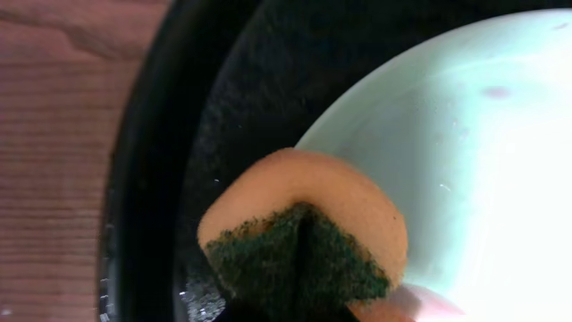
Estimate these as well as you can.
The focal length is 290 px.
Q: Need depth of the point at 218,306 from the camera. Answer in a sentence.
A: The estimated depth of the point at 218,306 from the camera is 101 mm.
Q: Find the distance between the point at 426,61 and the camera. Answer in a sentence.
A: From the lens, the point at 426,61 is about 95 mm away.
Q: Next, the distance between the point at 113,94 and the point at 15,21. Answer in a sentence.
A: As the crow flies, the point at 113,94 to the point at 15,21 is 44 mm.
